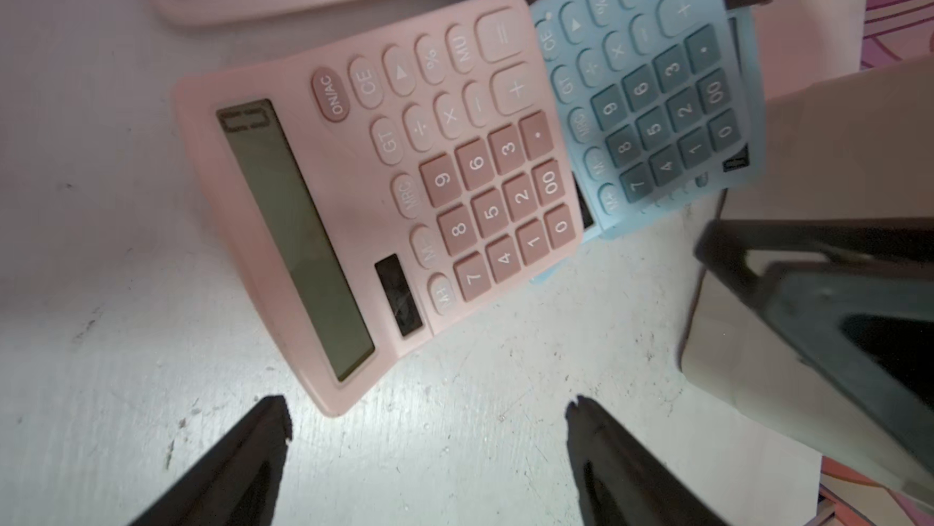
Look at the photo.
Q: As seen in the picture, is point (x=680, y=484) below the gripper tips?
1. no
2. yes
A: 2
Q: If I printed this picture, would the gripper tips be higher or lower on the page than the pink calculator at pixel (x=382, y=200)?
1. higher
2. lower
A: 2
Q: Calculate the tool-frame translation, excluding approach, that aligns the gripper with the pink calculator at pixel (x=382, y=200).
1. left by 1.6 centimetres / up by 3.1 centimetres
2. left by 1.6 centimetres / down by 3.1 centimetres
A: 1
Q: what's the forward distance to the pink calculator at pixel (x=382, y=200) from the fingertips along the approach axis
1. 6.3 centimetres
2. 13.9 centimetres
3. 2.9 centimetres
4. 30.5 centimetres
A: 1
